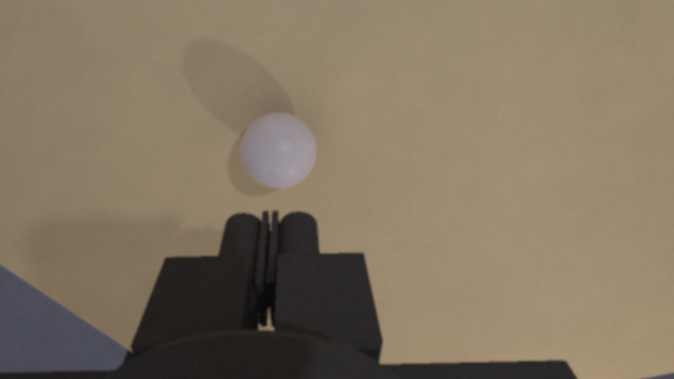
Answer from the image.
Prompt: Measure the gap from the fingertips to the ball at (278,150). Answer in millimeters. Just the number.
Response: 55

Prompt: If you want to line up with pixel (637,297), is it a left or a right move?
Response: right

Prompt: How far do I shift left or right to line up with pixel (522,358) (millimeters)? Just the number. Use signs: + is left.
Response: -222

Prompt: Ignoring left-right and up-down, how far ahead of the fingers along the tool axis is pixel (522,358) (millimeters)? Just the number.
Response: 95

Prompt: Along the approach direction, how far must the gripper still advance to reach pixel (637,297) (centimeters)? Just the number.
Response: 9.0

